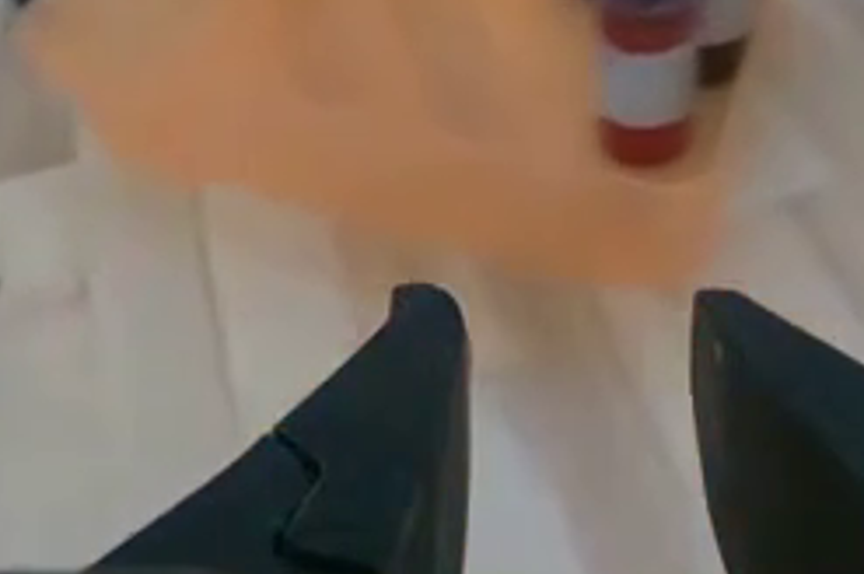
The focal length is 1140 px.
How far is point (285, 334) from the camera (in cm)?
38.3
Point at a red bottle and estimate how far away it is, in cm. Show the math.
Pixel: (652, 19)
Edges: (599, 14), (697, 14)
Span in the image = 697 − 599 = 98 px
Physical span ≈ 3.1 cm
Distance = focal length × physical span ÷ span in the image = 1140 × 3.1 ÷ 98 = 36.1 cm
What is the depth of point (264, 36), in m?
0.481
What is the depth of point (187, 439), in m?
0.361
